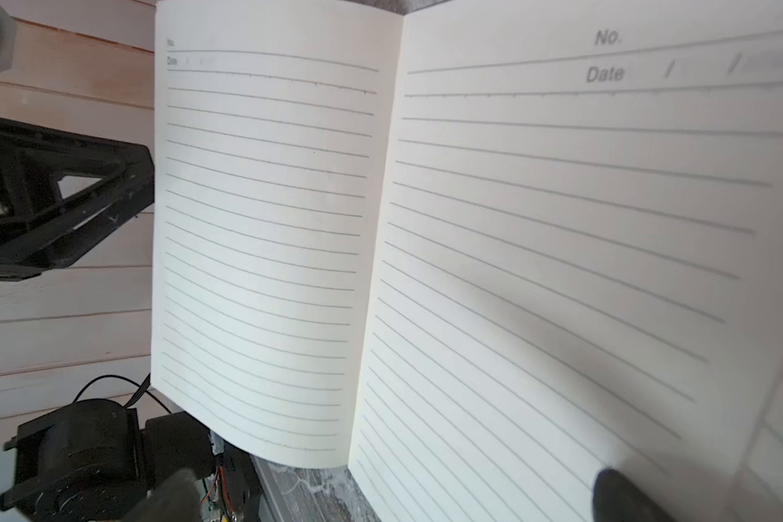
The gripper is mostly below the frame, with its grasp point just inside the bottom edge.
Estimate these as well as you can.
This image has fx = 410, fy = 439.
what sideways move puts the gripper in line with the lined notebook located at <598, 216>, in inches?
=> right: 2.0 in
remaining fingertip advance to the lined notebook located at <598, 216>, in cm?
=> 3.8 cm
